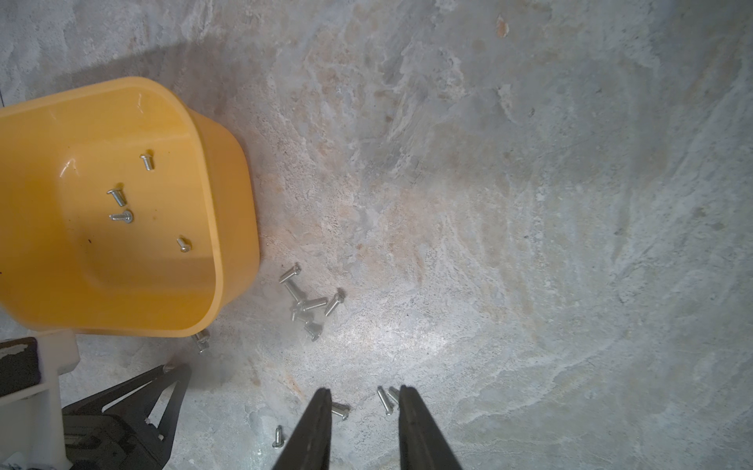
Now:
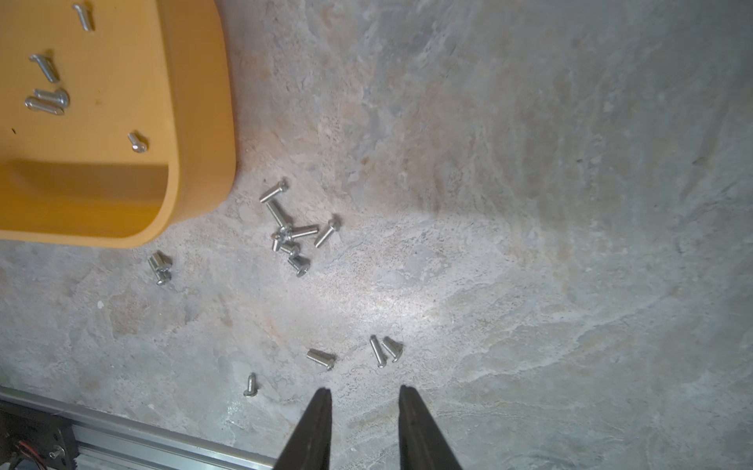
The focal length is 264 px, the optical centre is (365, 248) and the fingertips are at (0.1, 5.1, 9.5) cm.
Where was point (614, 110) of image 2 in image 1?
[545, 199]
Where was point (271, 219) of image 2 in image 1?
[289, 295]
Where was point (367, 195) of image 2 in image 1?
[363, 272]
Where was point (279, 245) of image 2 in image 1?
[296, 316]
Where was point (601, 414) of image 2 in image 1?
[588, 446]
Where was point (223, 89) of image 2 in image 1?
[249, 206]
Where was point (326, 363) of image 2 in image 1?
[341, 413]
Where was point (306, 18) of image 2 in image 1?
[307, 150]
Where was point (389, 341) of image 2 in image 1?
[393, 391]
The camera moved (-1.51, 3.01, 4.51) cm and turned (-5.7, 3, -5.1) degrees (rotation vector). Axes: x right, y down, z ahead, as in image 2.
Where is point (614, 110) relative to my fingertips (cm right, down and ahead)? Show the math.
In image 1: (545, 199)
Lens distortion: small
Without the rotation = (545, 199) rotated by (5.7, -3, 5.1) degrees = (533, 189)
Shift in x = 533 − 614 = -81 px
Pixels from centre = 533 − 365 = 168 px
Depth = (focal length × move right − pixels from centre × move ahead) ÷ shift = (264 × (-1.51) − 168 × 4.51) ÷ (-81) = (-398.64 − 757.68) ÷ (-81) = -1156.32 ÷ (-81) = 14.3 cm
Right of the camera ≈ 13.5 cm
Down from the camera ≈ -7.0 cm
Offset = (right, down, depth) − fingertips = (13.5, -7.0, 14.3) − (0.1, 5.1, 9.5) = (13.4, -12.1, 4.8) cm
If I closed now, would that point be between the fingertips? no
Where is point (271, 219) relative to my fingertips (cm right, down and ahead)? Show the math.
In image 1: (289, 295)
Lens distortion: small, but non-square pixels can throw off triangulation
Estimated depth ≈ 20.0 cm
Right of the camera ≈ -7.1 cm
Down from the camera ≈ -2.0 cm
Offset = (right, down, depth) − fingertips = (-7.1, -2.0, 20.0) − (0.1, 5.1, 9.5) = (-7.2, -7.1, 10.5) cm
If I closed now, would that point be between the fingertips? no
